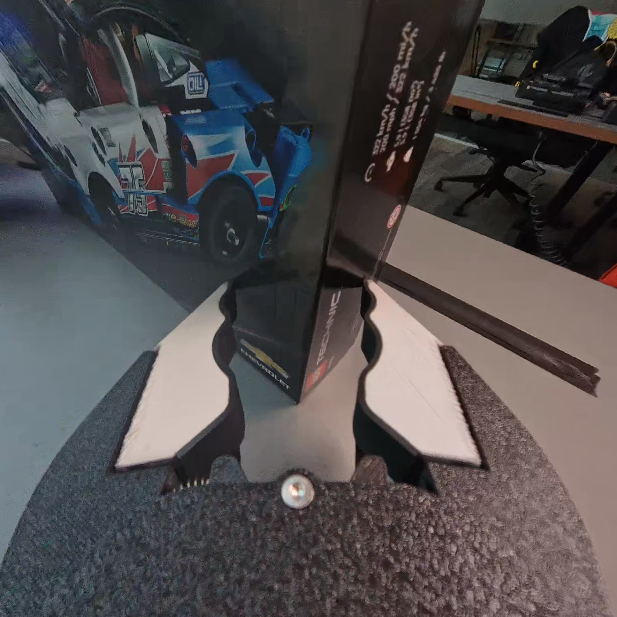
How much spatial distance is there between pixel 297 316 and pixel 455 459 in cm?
8.8

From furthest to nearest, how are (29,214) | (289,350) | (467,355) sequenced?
1. (29,214)
2. (467,355)
3. (289,350)

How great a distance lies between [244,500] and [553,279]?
1.291ft

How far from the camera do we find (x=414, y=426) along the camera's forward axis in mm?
68

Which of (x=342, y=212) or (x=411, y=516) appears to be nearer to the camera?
(x=411, y=516)

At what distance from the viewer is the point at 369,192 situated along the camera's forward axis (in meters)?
0.104

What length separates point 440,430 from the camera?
0.221 ft

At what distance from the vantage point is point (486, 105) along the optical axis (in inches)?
45.48

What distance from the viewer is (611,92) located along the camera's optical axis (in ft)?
5.077

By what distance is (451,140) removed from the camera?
3166mm

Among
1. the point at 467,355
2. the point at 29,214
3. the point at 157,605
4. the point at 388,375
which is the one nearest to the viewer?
the point at 157,605

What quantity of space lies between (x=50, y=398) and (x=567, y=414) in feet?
1.142

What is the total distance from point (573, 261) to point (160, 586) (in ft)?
7.579

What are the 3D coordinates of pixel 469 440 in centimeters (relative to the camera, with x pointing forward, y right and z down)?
(6.5, 3.7, 3.0)

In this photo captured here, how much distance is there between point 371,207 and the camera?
11.2cm

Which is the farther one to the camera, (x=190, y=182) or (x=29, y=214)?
(x=29, y=214)

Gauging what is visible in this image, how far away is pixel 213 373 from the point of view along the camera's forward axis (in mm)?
80

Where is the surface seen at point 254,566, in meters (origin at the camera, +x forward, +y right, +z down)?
(0.042, -0.008, 0.039)

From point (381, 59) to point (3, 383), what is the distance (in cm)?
26.3

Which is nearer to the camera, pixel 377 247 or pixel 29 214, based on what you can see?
pixel 377 247

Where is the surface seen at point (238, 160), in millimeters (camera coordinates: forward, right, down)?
(103, -26, -54)

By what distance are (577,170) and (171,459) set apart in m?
2.081

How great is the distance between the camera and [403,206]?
5.64 inches
